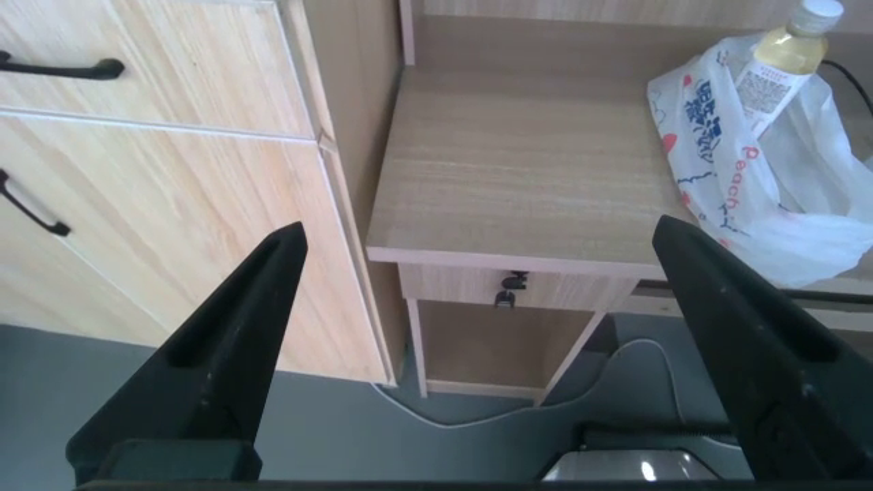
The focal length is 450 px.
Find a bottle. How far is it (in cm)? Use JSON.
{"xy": [780, 68], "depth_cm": 47.3}
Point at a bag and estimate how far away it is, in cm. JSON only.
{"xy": [771, 210], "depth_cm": 40.9}
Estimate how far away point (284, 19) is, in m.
0.335
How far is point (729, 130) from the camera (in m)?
0.468
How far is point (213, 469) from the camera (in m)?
0.064
